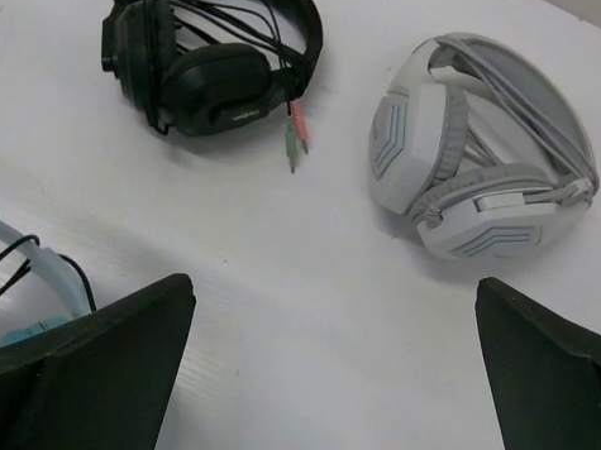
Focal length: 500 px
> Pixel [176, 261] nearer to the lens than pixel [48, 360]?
no
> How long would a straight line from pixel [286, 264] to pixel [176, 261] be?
0.080 metres
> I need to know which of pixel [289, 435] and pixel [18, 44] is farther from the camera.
pixel [18, 44]
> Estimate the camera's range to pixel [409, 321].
0.377 metres
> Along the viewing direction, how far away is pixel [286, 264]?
0.382 metres
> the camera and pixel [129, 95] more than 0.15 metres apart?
yes
